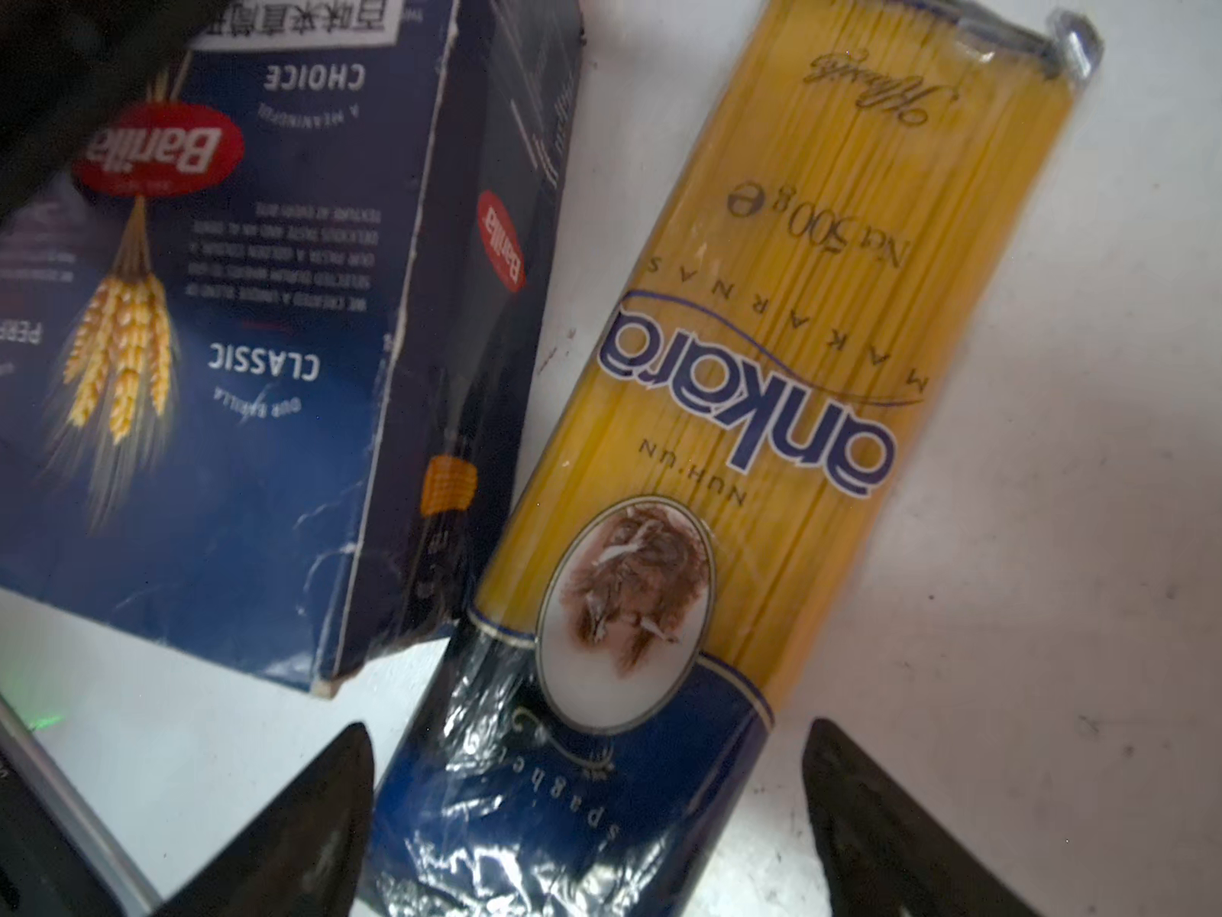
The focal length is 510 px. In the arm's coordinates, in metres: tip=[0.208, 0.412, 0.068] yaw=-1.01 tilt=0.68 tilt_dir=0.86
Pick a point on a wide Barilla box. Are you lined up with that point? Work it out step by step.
Wide Barilla box: pixel (234, 358)
Spot straight below the gripper: (618, 706)
Error right in the picture ≈ -0.073 m
Error up in the picture ≈ 0.070 m
Picture right, in the arm's axes = (cos(yaw), sin(yaw)) = (cos(-1.01), sin(-1.01)) = (0.532, -0.847)
Picture up, in the arm's axes = (-sin(yaw), cos(yaw)) = (0.847, 0.532)
Move = error right × picture right + error up × picture up = -0.073 × (0.532, -0.847) + 0.070 × (0.847, 0.532) = (0.020, 0.099) m
Target = tip + move = (0.208, 0.412) + (0.020, 0.099) = (0.228, 0.511) m
Distance to move = √(0.020² + 0.099²) = 0.101 m
Lined up (within 0.02 m)? 0.101 ≥ 0.02, so no
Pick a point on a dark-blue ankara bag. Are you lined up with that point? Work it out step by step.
Dark-blue ankara bag: pixel (790, 318)
Spot straight below the gripper: (618, 706)
Error right in the picture ≈ 0.045 m
Error up in the picture ≈ 0.088 m
Picture right, in the arm's axes = (cos(yaw), sin(yaw)) = (cos(-1.01), sin(-1.01)) = (0.532, -0.847)
Picture up, in the arm's axes = (-sin(yaw), cos(yaw)) = (0.847, 0.532)
Move = error right × picture right + error up × picture up = 0.045 × (0.532, -0.847) + 0.088 × (0.847, 0.532) = (0.098, 0.009) m
Target = tip + move = (0.208, 0.412) + (0.098, 0.009) = (0.306, 0.421) m
Distance to move = √(0.098² + 0.009²) = 0.098 m
Lined up (within 0.02 m)? 0.098 ≥ 0.02, so no
